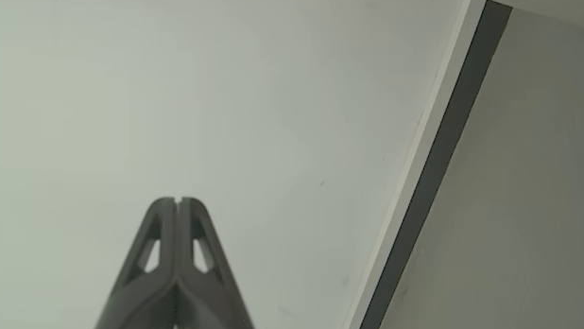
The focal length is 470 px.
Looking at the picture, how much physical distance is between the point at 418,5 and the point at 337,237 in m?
0.281

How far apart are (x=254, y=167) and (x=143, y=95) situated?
13.7cm

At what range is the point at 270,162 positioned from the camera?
0.482 meters

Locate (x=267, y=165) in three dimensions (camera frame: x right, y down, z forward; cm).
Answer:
(-2.6, 0.2, 48.3)

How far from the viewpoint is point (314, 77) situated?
0.462m

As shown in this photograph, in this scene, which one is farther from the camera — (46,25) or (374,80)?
(374,80)

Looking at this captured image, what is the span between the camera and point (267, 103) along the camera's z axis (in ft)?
1.495

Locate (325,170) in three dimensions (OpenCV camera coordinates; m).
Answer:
(0.033, 0.007, 0.513)

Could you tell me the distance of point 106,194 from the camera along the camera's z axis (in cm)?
42.8

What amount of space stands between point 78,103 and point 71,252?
0.158 m

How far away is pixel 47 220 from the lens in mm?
416

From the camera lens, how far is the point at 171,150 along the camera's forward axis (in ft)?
1.433

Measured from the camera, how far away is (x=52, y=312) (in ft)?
1.489

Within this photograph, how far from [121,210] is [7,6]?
218 mm

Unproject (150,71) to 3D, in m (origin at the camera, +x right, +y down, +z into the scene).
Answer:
(-0.127, -0.084, 0.400)

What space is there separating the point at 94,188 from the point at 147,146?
0.068 meters

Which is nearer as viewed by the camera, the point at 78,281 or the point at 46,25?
the point at 46,25

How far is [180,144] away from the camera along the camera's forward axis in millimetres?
438

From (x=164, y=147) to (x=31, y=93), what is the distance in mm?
133

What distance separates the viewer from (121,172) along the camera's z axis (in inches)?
16.76
